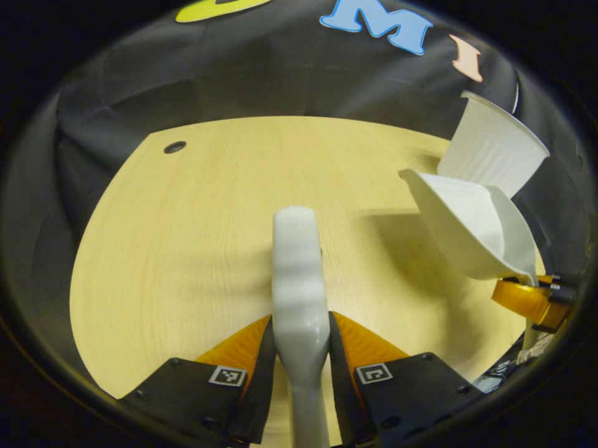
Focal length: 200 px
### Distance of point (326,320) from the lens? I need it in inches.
4.3

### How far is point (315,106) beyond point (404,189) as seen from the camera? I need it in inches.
5.1

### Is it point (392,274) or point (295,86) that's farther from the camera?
point (295,86)

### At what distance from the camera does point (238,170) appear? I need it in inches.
12.1

